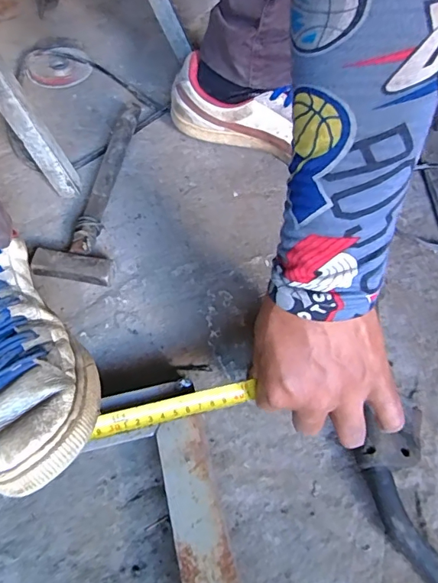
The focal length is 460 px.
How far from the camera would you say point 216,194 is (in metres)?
0.532

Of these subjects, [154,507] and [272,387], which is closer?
[272,387]

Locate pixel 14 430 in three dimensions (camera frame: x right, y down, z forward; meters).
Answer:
(-0.122, 0.081, 0.275)

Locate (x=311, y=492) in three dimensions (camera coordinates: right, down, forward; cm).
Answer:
(7.3, 15.7, 38.4)

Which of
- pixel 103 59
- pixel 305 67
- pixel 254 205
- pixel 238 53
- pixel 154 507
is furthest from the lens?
pixel 103 59

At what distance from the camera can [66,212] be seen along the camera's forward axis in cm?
51.2

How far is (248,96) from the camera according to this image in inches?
19.06

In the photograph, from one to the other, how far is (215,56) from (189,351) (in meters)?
0.315

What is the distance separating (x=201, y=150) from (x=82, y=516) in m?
0.413

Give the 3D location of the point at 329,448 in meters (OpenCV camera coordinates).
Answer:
(0.092, 0.129, 0.401)

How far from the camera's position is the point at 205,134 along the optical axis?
21.63 inches

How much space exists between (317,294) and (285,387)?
0.231 ft

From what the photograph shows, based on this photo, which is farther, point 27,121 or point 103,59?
point 103,59

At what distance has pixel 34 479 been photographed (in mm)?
270

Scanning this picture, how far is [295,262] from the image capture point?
27.4 centimetres

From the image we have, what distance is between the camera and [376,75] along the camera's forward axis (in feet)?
0.650

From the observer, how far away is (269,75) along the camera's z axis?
462 millimetres

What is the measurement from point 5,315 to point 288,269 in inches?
7.90

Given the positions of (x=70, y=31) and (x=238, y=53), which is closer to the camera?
(x=238, y=53)

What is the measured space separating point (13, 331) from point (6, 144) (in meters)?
0.365

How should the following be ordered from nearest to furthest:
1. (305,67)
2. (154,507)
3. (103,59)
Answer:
(305,67) < (154,507) < (103,59)

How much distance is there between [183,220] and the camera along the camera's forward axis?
511 mm

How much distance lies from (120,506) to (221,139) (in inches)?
16.09
